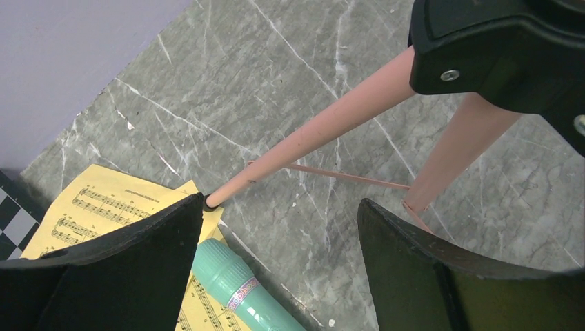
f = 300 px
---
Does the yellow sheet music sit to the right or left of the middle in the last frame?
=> Left
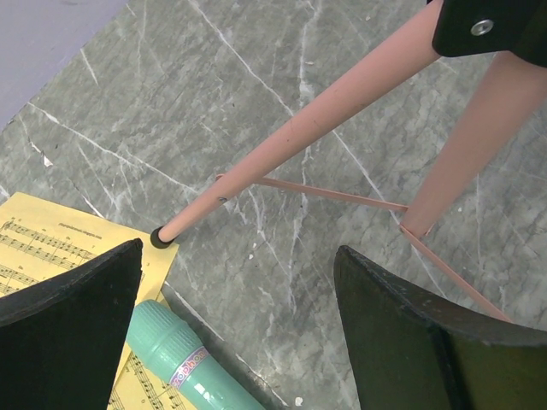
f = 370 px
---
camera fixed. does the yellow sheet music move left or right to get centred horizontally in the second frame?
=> Right
